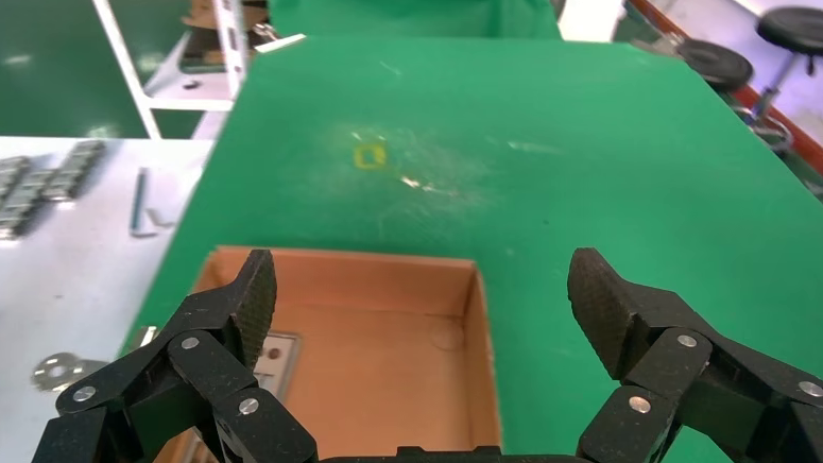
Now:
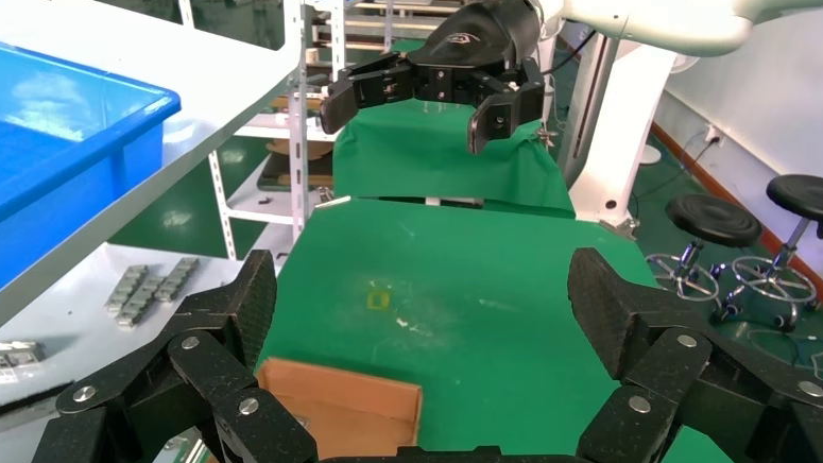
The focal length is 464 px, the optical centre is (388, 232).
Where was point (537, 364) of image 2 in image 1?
[609, 217]
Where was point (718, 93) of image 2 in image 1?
out of view
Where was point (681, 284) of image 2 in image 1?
hidden
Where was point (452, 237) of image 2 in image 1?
[453, 71]
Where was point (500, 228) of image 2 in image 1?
[512, 57]
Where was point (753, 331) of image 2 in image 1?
hidden
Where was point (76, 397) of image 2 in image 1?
on the gripper
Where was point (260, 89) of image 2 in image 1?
out of view
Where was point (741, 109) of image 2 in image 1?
out of view
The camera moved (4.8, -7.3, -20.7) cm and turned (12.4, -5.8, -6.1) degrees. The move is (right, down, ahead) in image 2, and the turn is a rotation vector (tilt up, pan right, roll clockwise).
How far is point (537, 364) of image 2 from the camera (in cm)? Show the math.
In image 1: (609, 217)
Lens distortion: small
With the camera's turn undone = (609, 217) rotated by (-12.4, 5.8, 6.1) degrees = (671, 349)
Shift in x = 671 - 537 = 134 px
Pixels from centre = 671 - 388 = 283 px
Depth = (focal length × move right - pixels from centre × move ahead) / shift = (464 × 4.8 - 283 × (-20.7)) / 134 = (2227.2 - (-5858.1)) / 134 = 8085.3 / 134 = 60.3 cm
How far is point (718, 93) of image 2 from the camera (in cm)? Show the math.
In image 1: out of view, so can't triangulate
Depth by eye ≈ 314.3 cm
